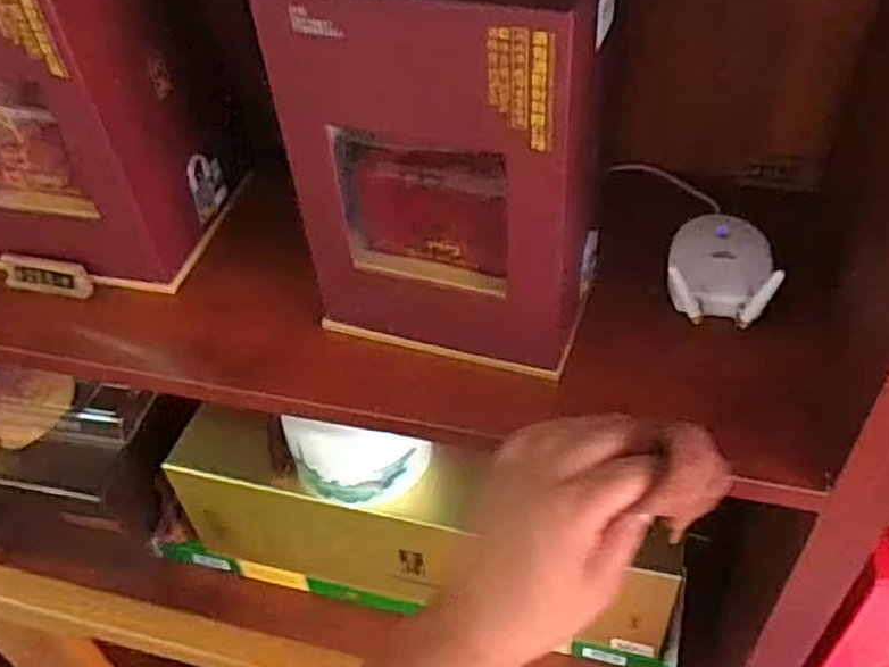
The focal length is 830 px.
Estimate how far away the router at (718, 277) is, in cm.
55.4
